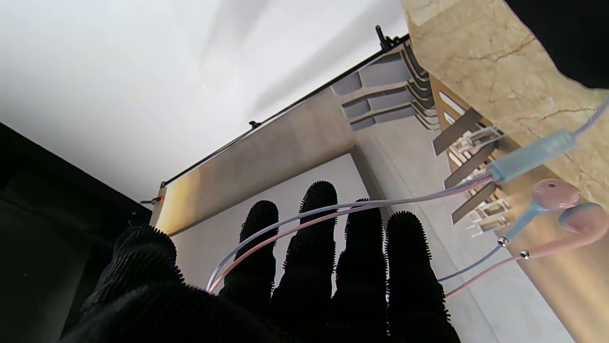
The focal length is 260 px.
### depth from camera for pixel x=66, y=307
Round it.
Approximately 64 in

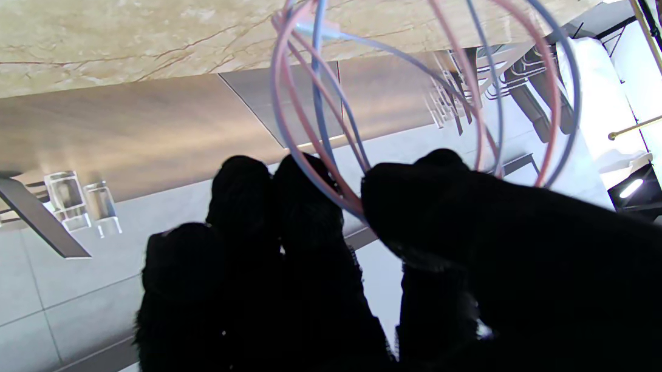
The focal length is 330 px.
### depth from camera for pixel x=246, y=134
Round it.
Approximately 19 in

